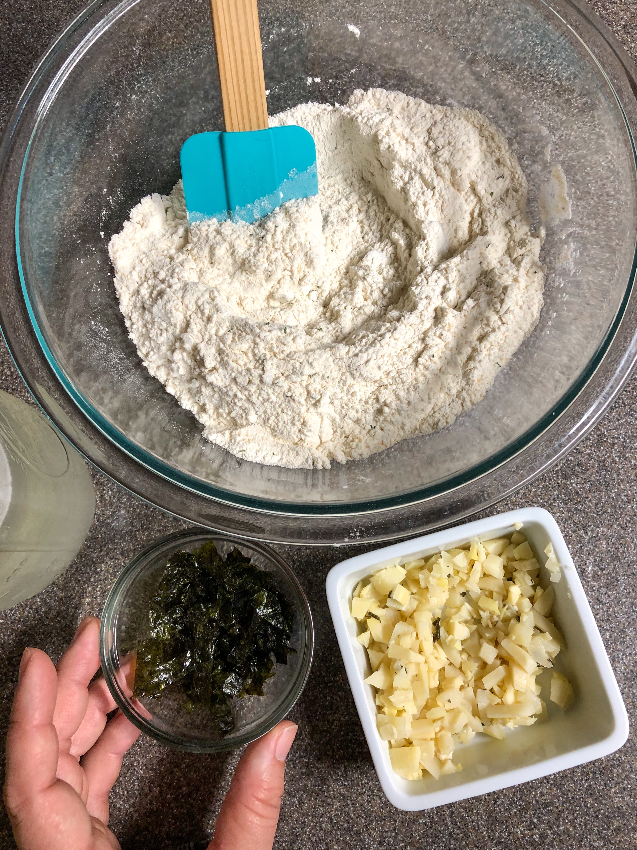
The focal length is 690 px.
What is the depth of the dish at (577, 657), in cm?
30.2
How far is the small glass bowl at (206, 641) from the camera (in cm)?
30.2
